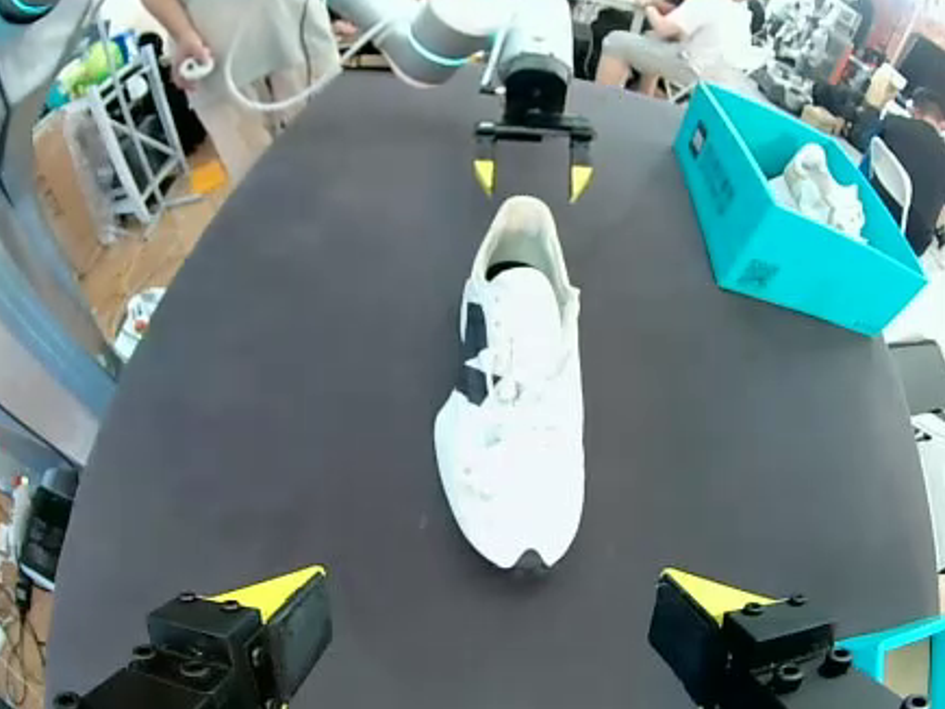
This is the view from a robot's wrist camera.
Question: In Hebrew reading order, which of the shoe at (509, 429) or the shoebox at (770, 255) would be read last?
Answer: The shoe.

Question: Numbering the items starting from the image's left edge, which gets number 1, the shoebox or the shoe?
Answer: The shoe.

